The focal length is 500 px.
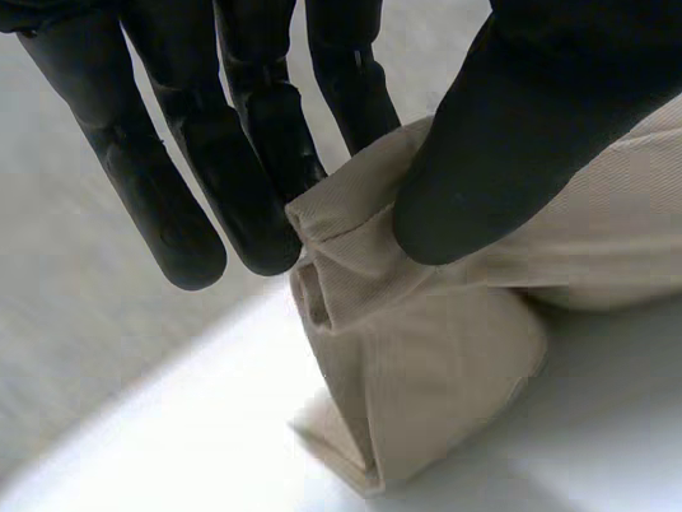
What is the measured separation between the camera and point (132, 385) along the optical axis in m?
0.631

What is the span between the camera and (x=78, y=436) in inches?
23.38

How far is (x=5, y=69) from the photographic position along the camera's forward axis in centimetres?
55.5

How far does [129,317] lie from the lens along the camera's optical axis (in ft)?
2.044

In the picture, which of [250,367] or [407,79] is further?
[407,79]

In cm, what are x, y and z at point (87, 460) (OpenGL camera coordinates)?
(-27.1, -21.8, -51.2)

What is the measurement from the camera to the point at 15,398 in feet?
1.931

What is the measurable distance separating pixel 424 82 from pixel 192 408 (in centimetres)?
53.5

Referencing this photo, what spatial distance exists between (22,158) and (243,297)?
0.308 m

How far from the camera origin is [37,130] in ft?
1.874

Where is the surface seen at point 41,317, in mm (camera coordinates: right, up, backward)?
(-365, -75, -590)

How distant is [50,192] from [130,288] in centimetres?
14.5

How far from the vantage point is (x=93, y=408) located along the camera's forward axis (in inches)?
24.34

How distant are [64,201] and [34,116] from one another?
0.101 m

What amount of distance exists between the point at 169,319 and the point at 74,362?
0.415 ft

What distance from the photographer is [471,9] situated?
738 mm

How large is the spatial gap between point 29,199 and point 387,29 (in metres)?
0.508

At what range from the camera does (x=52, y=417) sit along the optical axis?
0.604 m

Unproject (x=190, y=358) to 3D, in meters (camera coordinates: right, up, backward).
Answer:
(-0.187, -0.127, -0.607)
